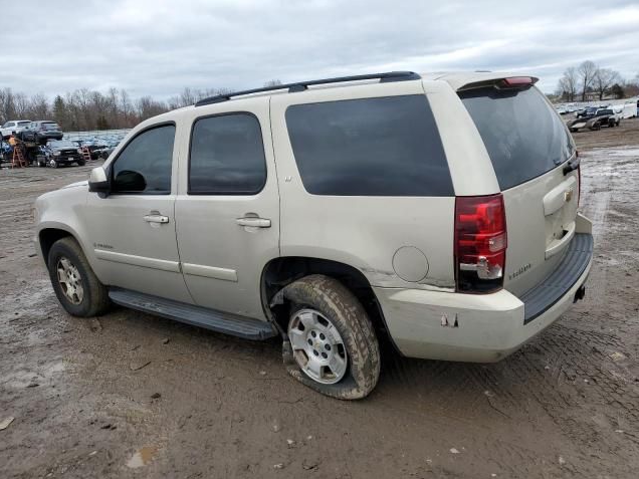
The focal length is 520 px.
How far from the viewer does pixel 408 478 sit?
2595 millimetres

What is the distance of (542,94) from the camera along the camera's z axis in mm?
3636

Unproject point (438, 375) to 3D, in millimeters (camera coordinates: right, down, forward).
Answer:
(810, 923, 3538)

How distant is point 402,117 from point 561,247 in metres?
1.39

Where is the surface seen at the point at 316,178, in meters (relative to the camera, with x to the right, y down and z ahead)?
(-0.02, -0.36, 3.09)

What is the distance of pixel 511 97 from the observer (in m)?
3.18

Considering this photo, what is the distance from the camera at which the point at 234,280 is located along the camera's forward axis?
357 cm

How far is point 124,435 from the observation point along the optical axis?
3.12 meters

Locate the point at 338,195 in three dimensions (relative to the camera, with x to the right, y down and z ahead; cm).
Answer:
(11, -25, 298)

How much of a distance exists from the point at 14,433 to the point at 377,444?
7.33 ft

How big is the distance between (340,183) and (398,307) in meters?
0.78

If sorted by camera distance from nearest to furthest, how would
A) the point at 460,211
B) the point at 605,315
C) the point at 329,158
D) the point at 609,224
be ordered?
the point at 460,211 < the point at 329,158 < the point at 605,315 < the point at 609,224

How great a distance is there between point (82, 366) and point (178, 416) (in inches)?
49.4

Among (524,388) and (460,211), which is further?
(524,388)

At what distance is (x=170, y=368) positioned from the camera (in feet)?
12.9

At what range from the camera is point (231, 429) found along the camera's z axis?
3.10 metres

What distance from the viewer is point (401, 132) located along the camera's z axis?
282 centimetres

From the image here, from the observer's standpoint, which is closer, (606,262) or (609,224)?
(606,262)

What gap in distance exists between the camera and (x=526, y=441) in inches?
110

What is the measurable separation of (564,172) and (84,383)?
11.9 feet

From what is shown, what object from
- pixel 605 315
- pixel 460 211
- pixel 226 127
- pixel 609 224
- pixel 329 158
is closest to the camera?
pixel 460 211

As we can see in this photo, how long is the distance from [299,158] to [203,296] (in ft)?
4.52

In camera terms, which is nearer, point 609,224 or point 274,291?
point 274,291
